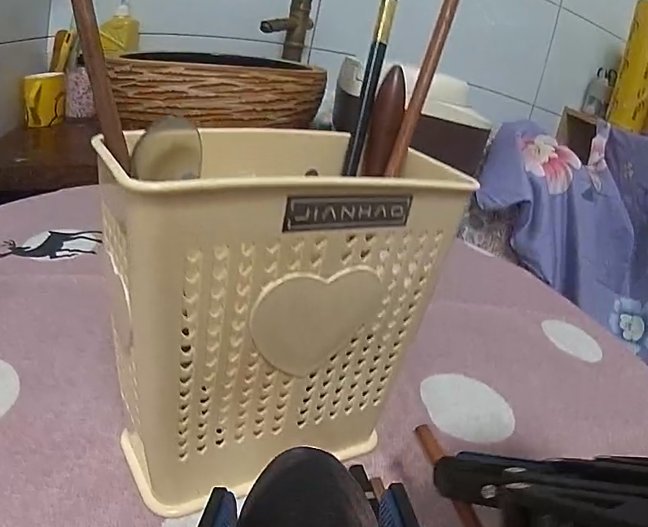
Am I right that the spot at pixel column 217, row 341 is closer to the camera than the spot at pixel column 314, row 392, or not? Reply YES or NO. YES
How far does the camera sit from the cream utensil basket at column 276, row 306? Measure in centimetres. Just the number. 17.0
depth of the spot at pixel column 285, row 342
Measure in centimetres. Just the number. 18.2
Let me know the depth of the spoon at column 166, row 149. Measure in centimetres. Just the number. 18.9
